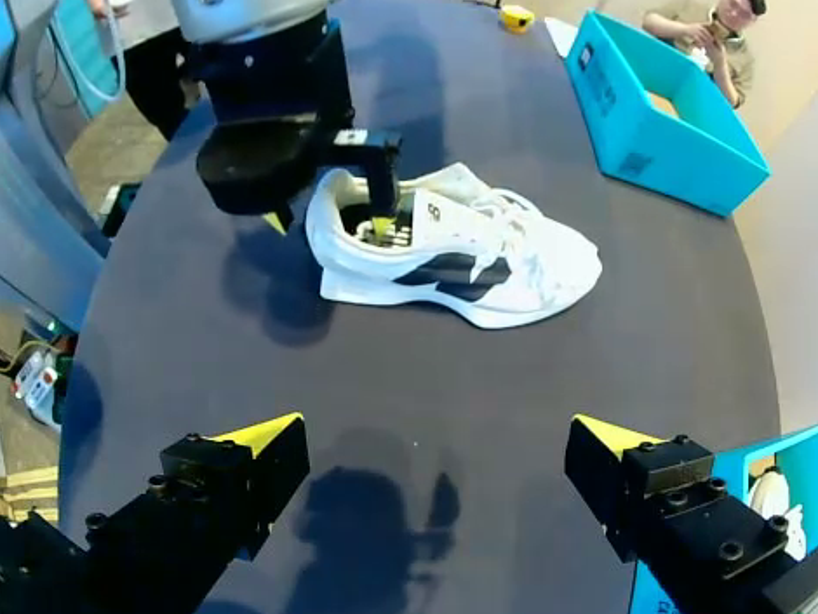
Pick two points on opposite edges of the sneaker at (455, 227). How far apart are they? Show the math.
Physical size ≈ 12.5 cm
Edges: (442, 304), (467, 167)
Size in the image = √((467 − 442)² + (304 − 167)²) = 139 px
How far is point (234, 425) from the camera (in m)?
0.276
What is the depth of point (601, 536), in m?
0.279
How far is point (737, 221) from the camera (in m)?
0.537
